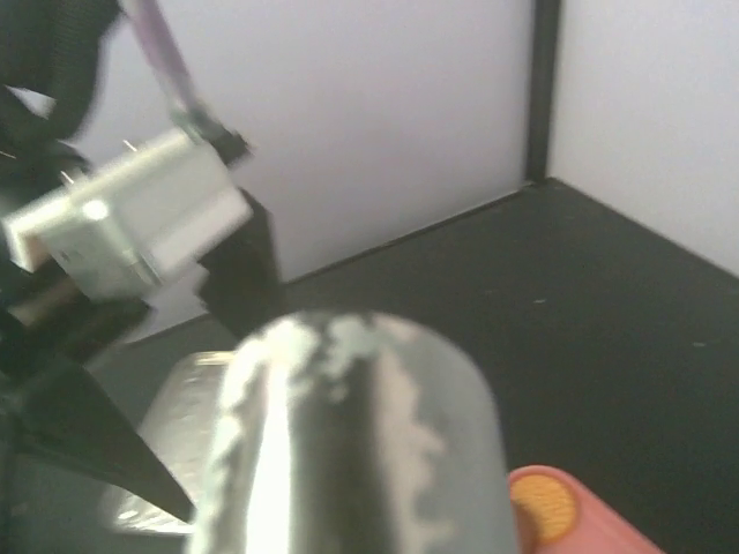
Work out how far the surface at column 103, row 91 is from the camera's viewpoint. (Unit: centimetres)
About 49.5cm
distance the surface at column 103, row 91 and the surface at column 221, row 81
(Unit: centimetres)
About 11.4cm
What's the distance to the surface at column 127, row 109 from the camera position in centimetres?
About 51.2cm
